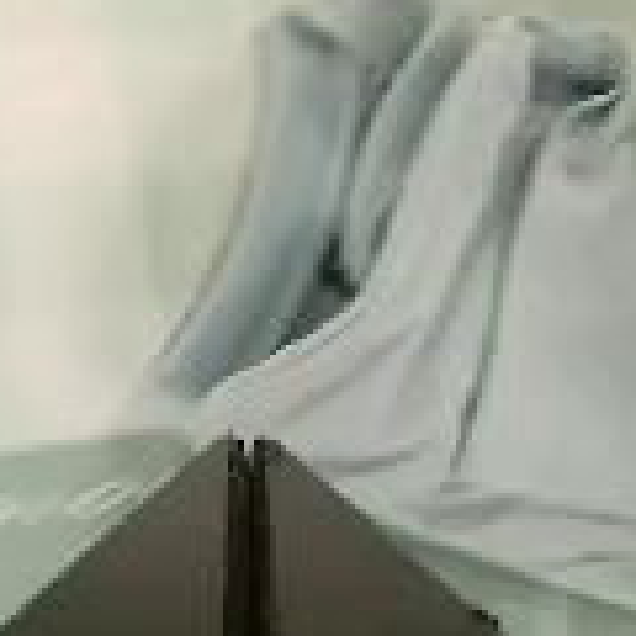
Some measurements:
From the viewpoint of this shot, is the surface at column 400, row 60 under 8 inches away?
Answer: Nope
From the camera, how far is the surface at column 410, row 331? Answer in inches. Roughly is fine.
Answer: 16 inches
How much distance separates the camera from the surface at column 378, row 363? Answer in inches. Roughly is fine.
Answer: 16 inches
